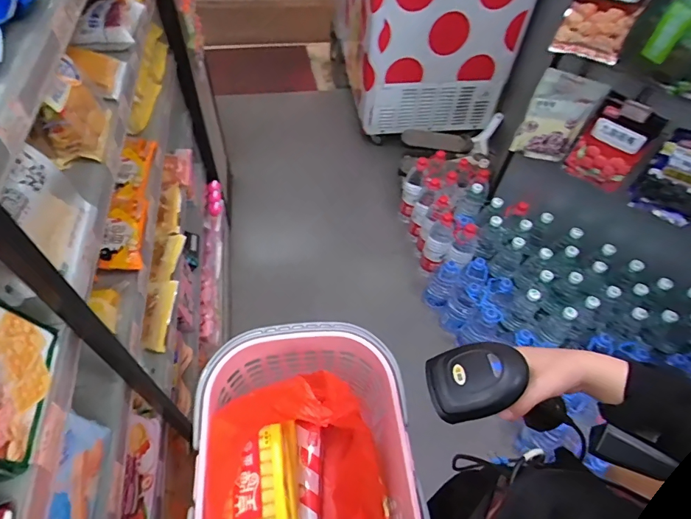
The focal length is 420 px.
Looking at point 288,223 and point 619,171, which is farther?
point 288,223

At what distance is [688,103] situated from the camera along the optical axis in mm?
963

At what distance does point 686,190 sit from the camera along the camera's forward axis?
3.432 ft

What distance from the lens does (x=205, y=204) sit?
1.384m

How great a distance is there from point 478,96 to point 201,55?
47.53 inches

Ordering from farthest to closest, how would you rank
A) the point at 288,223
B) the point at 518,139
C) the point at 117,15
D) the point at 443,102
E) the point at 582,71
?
the point at 288,223 > the point at 443,102 > the point at 518,139 > the point at 582,71 > the point at 117,15

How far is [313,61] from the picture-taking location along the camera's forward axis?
262.3 cm

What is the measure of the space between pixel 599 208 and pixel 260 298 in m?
1.669

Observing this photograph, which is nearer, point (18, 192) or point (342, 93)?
point (18, 192)

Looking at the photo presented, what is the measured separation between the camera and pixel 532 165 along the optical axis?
1.286 metres

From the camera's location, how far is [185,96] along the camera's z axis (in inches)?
46.82

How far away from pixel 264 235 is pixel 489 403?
1910mm

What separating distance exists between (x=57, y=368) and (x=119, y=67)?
20.60 inches

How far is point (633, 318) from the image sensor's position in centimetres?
121.8

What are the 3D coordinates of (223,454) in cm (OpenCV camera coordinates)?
(-16.9, 27.0, 58.1)

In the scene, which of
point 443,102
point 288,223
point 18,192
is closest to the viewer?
point 18,192

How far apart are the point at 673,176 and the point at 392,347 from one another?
1429 millimetres

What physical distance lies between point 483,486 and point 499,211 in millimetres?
1093

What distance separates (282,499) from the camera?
545mm

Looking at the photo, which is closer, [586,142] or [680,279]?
[586,142]

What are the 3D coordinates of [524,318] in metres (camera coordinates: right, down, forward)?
(0.575, 0.188, 1.342)

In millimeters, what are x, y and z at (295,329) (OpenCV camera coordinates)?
(-84, 117, 700)

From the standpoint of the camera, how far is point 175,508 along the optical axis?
765 millimetres
